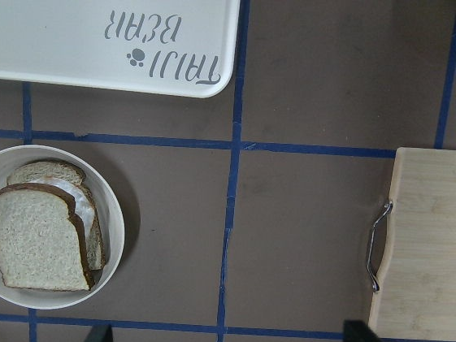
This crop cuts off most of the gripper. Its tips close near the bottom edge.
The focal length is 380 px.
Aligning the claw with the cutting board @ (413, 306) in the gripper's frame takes 253 millimeters to the right and 113 millimeters down.
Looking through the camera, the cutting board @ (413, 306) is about 464 millimeters away.
